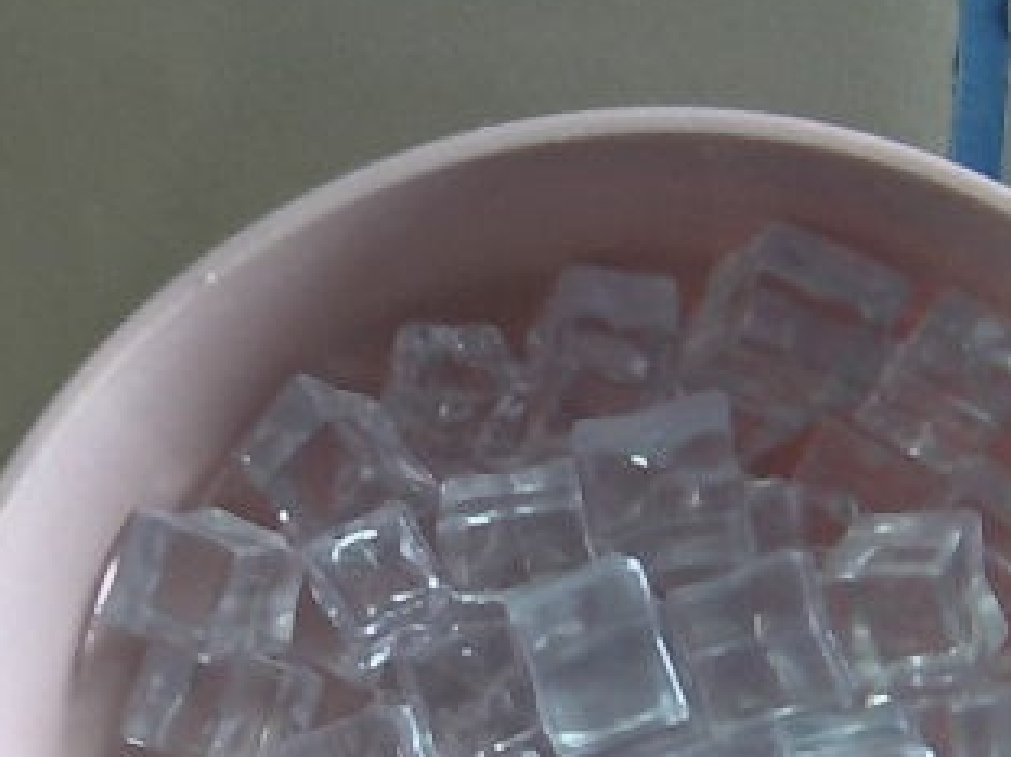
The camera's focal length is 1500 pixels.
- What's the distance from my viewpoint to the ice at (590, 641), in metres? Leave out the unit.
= 0.219
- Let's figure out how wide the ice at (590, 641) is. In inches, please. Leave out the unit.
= 0.8
